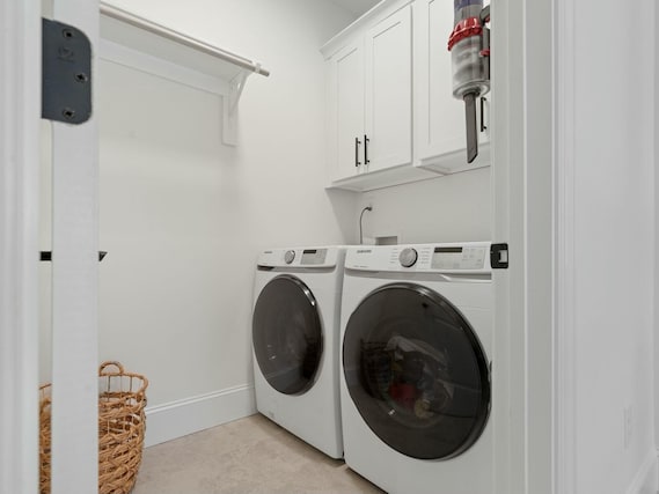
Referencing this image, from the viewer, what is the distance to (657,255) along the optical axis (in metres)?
1.42

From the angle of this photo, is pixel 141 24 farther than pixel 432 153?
No

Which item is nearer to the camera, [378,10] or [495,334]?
[495,334]

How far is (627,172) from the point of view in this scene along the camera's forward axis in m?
1.13

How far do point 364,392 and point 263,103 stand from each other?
1.64 meters

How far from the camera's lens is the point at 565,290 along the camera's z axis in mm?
700

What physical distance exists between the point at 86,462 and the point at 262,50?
2.18 meters

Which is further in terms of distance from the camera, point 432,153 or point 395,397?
point 432,153

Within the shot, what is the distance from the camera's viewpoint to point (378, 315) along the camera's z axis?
1251mm

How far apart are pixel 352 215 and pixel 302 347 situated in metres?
1.18

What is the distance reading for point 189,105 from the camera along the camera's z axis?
1.77 meters

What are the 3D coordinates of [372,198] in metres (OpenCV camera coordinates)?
(0.29, -0.33, 2.42)

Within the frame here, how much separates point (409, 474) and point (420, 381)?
0.34 meters

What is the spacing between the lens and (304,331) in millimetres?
1546

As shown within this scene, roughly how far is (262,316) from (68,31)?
1.58 m

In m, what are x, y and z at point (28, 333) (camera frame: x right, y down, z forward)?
(-0.25, 0.07, 0.28)

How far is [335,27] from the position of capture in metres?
2.41

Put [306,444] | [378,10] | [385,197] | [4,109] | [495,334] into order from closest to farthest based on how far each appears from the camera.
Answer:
1. [4,109]
2. [495,334]
3. [306,444]
4. [378,10]
5. [385,197]

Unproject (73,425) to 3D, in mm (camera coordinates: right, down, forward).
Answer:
(-233, 162, 317)

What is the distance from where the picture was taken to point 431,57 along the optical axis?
172 cm

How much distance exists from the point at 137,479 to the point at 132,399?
30 centimetres

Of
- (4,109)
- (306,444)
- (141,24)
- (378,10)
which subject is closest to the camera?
(4,109)

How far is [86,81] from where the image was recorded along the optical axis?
0.34 m
